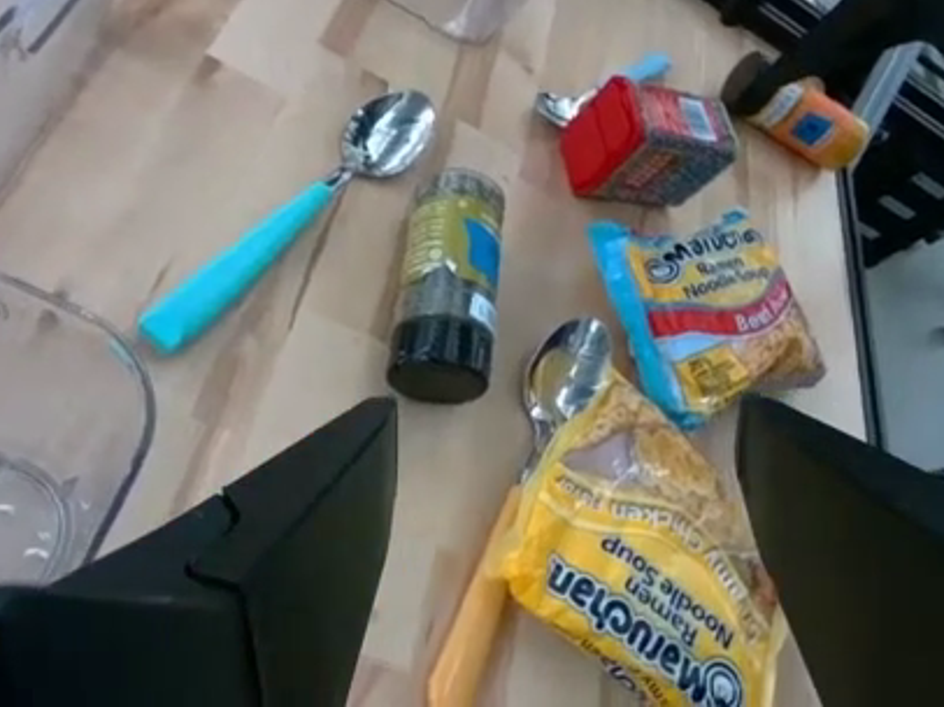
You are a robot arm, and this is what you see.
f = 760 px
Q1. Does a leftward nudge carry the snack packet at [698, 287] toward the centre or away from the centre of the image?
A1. toward the centre

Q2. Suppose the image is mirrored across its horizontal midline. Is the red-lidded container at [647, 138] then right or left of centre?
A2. right

